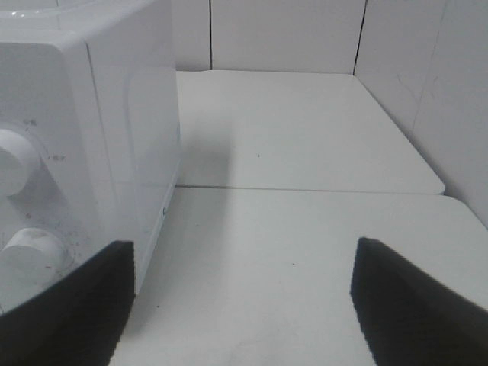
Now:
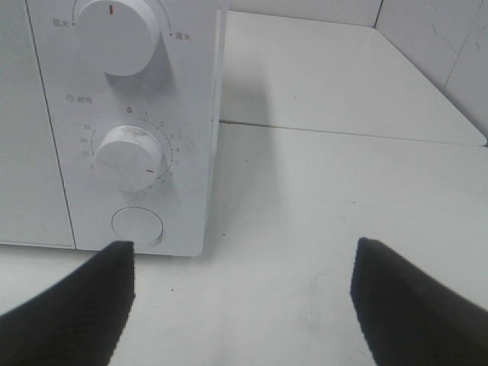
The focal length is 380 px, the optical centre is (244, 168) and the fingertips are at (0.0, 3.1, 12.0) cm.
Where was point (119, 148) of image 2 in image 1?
[17, 251]
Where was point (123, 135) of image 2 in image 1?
[21, 239]
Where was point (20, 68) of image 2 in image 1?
out of view
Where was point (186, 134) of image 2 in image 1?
[82, 231]
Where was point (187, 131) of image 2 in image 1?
[81, 229]
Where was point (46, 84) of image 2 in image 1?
out of view
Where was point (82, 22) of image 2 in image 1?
out of view
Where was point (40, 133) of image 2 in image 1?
out of view
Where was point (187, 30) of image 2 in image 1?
[62, 153]
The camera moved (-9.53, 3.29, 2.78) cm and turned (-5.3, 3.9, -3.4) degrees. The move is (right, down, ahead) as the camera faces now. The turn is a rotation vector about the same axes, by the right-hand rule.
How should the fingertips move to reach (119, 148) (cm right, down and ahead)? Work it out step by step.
In image 1: (17, 251)
Lens distortion: small
With the camera's turn undone = (17, 251) rotated by (5.3, -3.9, 3.4) degrees = (-20, 203)
Shift in x = -20 - 119 = -139 px
Pixels from centre = -20 - 244 = -264 px
Depth = (focal length * move right - pixels from centre * move ahead) / shift = (380 * (-9.53) - (-264) * 2.78) / (-139) = (-3621.4 - (-733.92)) / (-139) = -2887.48 / (-139) = 20.8 cm
Right of the camera = (x - centre x) * depth / focal length = (119 - 244) * 20.8 / 380 = -6.8 cm
Down from the camera = (y - centre y) * depth / focal length = (148 - 168) * 20.8 / 380 = -1.1 cm
Offset = (right, down, depth) - fingertips = (-6.8, -1.1, 20.8) - (0.0, 3.1, 12.0) = (-6.8, -4.2, 8.8) cm
Is that point where the fingertips would close? no
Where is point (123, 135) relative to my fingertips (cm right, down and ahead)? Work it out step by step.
In image 1: (21, 239)
Lens distortion: small
With the camera's turn undone = (21, 239) rotated by (5.3, -3.9, 3.4) degrees = (-15, 191)
Shift in x = -15 - 123 = -138 px
Pixels from centre = -15 - 244 = -259 px
Depth = (focal length * move right - pixels from centre * move ahead) / shift = (380 * (-9.53) - (-259) * 2.78) / (-138) = (-3621.4 - (-720.02)) / (-138) = -2901.38 / (-138) = 21.0 cm
Right of the camera = (x - centre x) * depth / focal length = (123 - 244) * 21.0 / 380 = -6.7 cm
Down from the camera = (y - centre y) * depth / focal length = (135 - 168) * 21.0 / 380 = -1.8 cm
Offset = (right, down, depth) - fingertips = (-6.7, -1.8, 21.0) - (0.0, 3.1, 12.0) = (-6.7, -4.9, 9.0) cm
Is that point where the fingertips would close? no
